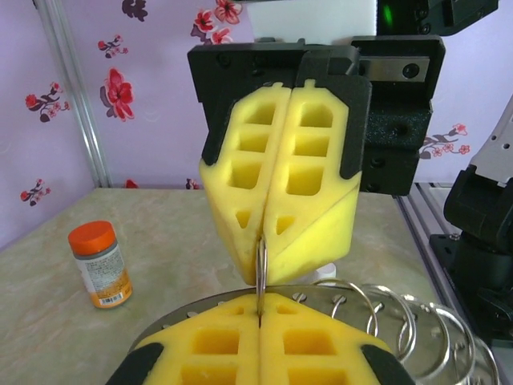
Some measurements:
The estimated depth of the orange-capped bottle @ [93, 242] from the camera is 37 cm.
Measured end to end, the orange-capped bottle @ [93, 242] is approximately 11 cm.
